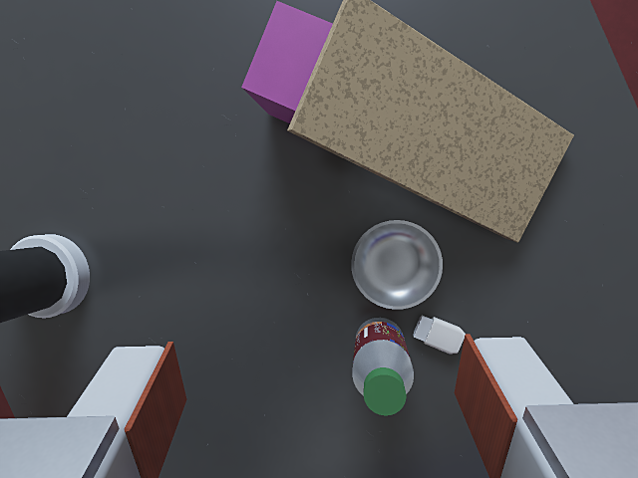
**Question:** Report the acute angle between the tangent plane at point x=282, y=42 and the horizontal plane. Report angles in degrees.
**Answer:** 0°

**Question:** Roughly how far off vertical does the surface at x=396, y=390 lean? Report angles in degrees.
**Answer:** 90°

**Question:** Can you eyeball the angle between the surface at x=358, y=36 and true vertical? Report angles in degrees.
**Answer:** 67°

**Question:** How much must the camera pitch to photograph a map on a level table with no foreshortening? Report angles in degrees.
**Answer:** 8°

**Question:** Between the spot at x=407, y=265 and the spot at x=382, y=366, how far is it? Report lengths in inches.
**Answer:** 4.7 inches

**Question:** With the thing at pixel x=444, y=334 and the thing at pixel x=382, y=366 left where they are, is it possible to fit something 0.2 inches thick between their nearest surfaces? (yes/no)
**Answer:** yes

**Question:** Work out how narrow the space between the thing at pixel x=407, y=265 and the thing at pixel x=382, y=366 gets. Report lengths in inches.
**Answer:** 0.6 inches

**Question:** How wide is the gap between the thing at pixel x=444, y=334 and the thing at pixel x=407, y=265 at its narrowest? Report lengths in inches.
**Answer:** 0.7 inches

